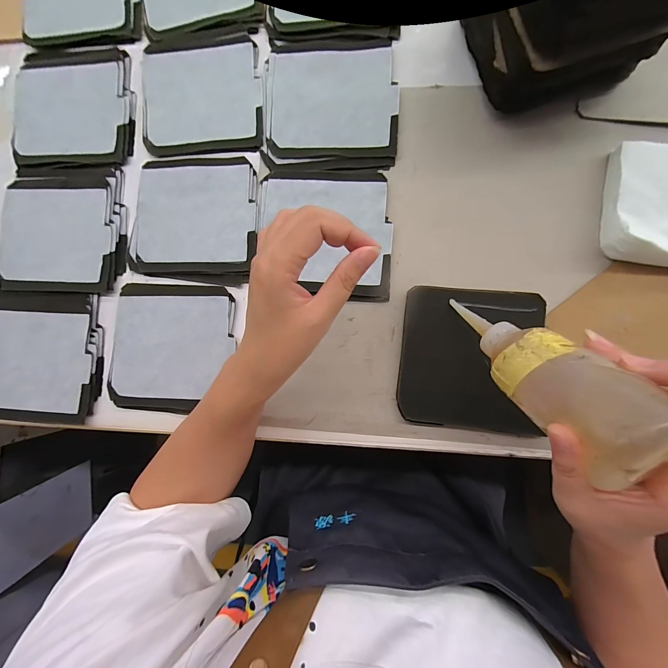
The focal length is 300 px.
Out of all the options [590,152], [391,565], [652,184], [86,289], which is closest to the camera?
[391,565]

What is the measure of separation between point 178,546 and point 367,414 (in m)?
0.183

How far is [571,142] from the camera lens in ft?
0.986

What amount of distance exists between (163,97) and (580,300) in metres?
0.498

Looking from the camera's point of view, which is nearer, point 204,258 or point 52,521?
point 204,258

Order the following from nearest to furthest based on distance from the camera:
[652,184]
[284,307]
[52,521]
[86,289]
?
[284,307]
[652,184]
[86,289]
[52,521]

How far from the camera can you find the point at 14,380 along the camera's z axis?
33.2cm

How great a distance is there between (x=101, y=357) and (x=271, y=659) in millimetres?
313

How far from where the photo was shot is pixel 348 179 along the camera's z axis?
31.9 centimetres

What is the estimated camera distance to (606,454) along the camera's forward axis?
0.152m

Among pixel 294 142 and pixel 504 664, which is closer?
pixel 504 664

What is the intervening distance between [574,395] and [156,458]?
342 mm

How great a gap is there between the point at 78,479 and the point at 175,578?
0.614m

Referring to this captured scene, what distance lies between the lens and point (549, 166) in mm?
300

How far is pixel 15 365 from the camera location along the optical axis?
13.12 inches

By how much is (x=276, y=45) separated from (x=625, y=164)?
37.7 cm

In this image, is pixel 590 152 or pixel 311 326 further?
pixel 590 152

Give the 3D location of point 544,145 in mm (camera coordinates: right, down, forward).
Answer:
(211, -189, 302)

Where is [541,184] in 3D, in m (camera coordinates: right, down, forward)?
(0.206, -0.149, 0.300)

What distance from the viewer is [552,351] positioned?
0.629 ft

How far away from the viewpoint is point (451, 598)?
0.220 m

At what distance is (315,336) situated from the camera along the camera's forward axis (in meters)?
0.208

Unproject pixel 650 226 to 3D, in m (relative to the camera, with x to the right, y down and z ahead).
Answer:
(0.285, -0.097, 0.272)
